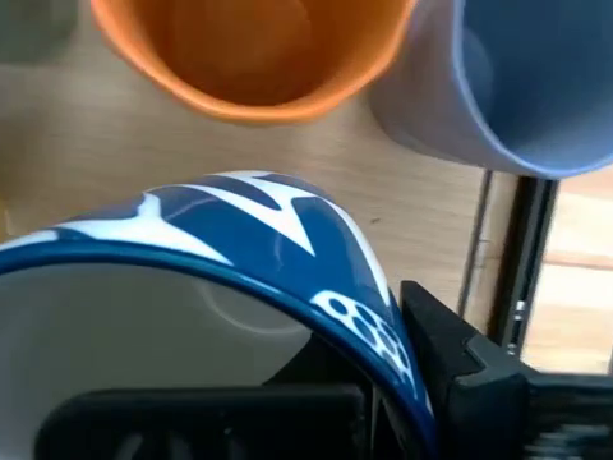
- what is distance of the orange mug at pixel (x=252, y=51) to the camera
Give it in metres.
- 0.198 m
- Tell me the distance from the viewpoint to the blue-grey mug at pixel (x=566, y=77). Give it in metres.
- 0.170 m
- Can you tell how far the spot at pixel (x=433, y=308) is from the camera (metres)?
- 0.086 m
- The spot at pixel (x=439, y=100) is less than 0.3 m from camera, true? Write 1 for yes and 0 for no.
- 1
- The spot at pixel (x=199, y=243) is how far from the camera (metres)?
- 0.063 m
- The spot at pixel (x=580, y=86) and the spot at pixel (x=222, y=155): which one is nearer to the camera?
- The spot at pixel (x=580, y=86)
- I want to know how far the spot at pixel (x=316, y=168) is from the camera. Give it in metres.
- 0.216 m
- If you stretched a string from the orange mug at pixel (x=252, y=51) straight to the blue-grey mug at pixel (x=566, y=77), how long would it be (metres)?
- 0.142 m
